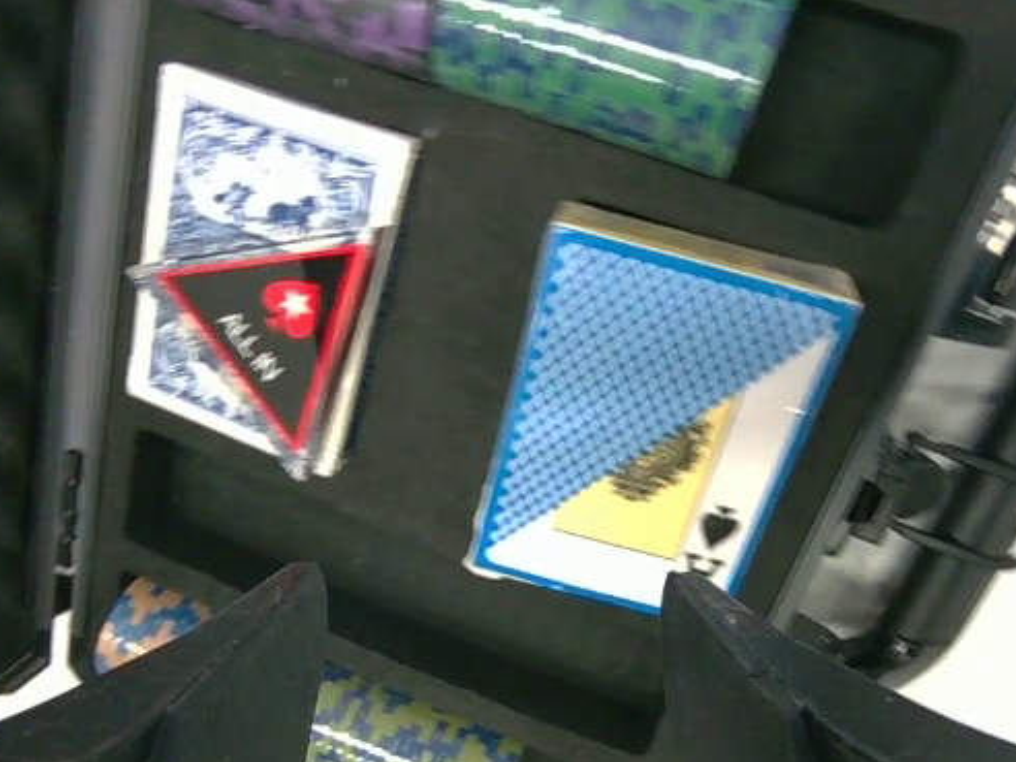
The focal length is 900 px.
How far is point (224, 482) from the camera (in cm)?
28.2
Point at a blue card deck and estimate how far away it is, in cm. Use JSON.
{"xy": [686, 329], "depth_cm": 19.1}
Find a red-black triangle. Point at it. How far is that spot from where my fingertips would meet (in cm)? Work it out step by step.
Where the fingertips would meet: at (489, 583), depth ≈ 14.9 cm
Red-black triangle: at (267, 304), depth ≈ 22.3 cm
Forward = object depth - fingertip depth = 22.3 - 14.9 = 7.4 cm
Right of the fingertips ≈ -5.7 cm
Down from the fingertips ≈ -6.0 cm
Distance = √(forward² + right² + down²) = √(7.4² + (-5.7)² + (-6.0)²) = 11.1 cm
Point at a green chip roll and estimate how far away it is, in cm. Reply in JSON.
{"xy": [632, 60], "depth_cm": 17.9}
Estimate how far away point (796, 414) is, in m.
0.20
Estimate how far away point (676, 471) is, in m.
0.21
